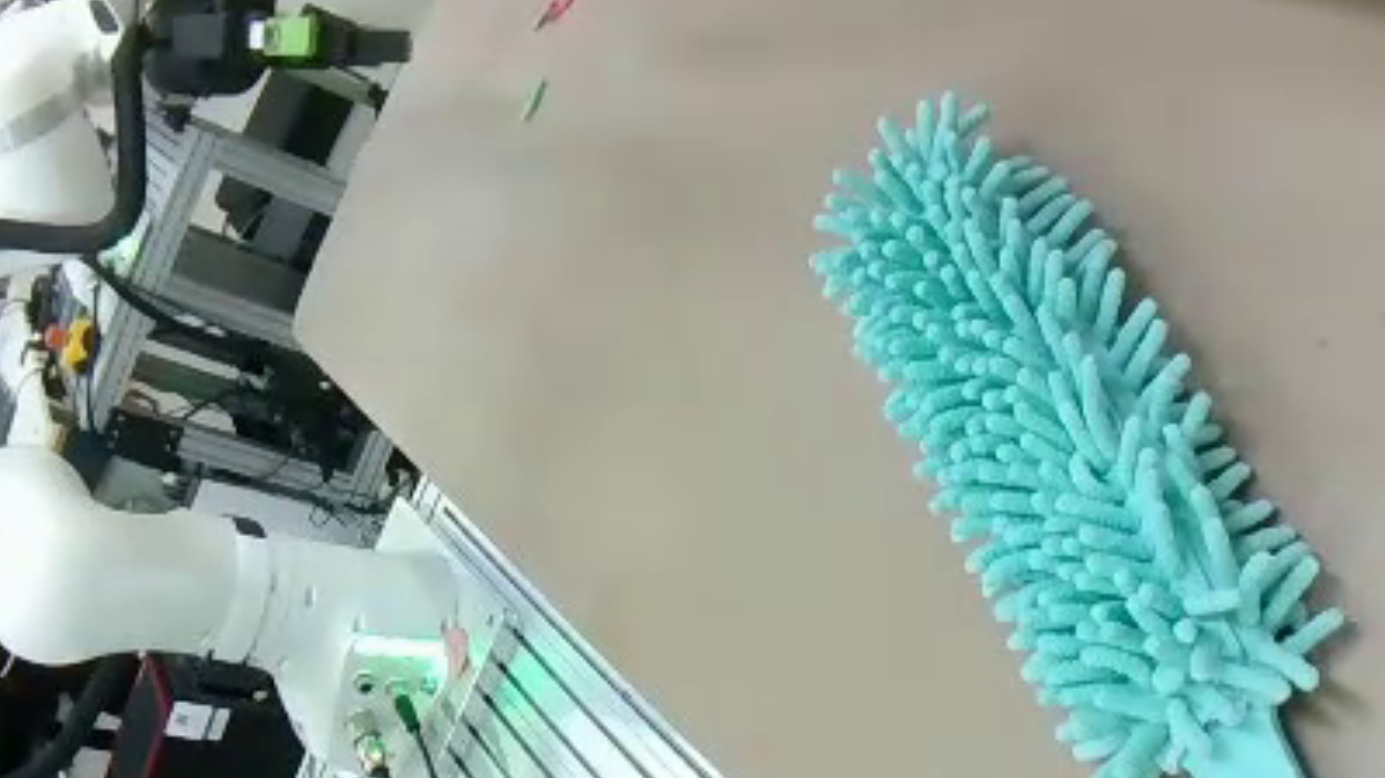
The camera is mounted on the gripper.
Prompt: How far away does the fluffy blue-green duster @ 1147,585 sit from the point where this was shot in centimeters?
Response: From the viewpoint of this photo, the fluffy blue-green duster @ 1147,585 is 39.6 cm away.

Prompt: What's the actual width across the fluffy blue-green duster @ 1147,585 in centimeters?
Response: The width across the fluffy blue-green duster @ 1147,585 works out to 10.7 cm.

